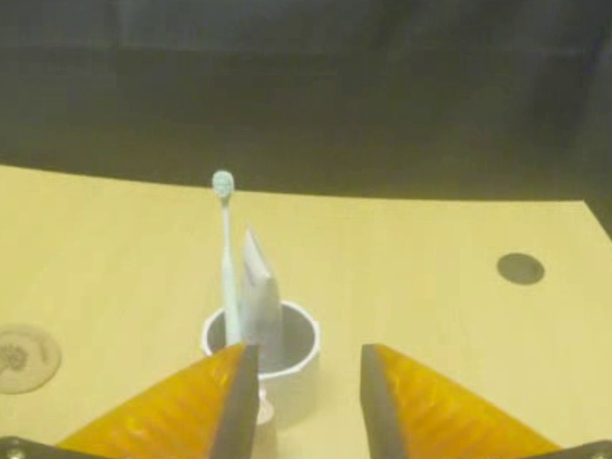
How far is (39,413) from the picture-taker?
1.140 feet

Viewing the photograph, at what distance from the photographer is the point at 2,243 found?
0.525 meters

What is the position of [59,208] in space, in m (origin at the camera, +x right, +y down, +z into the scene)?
(-0.326, -0.018, 0.603)

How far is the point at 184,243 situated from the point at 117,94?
26.7 centimetres

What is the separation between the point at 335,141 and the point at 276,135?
0.078m

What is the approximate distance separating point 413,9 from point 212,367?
0.537m

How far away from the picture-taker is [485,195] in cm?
67.7

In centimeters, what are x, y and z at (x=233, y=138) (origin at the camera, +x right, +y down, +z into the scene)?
(-9.8, -13.7, 65.7)

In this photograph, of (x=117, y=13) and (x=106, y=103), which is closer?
(x=117, y=13)

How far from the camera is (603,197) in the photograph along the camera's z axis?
651mm

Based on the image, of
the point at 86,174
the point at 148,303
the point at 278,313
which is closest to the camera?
the point at 278,313

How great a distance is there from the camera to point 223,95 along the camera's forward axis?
61.9 centimetres

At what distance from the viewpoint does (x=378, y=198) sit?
0.652 meters

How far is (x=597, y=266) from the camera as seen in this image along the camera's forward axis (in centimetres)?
51.9

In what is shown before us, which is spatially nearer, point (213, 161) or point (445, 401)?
point (445, 401)

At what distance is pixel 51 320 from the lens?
44.1cm

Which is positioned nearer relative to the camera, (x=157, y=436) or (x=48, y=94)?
(x=157, y=436)

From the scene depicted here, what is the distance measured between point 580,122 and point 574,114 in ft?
0.057

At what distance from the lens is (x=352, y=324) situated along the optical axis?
1.531 ft

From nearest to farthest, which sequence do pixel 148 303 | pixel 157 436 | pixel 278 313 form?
pixel 157 436 → pixel 278 313 → pixel 148 303

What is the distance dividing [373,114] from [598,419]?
0.484 metres

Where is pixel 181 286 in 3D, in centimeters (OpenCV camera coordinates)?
(-12.7, 7.1, 50.4)

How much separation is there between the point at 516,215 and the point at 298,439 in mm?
431
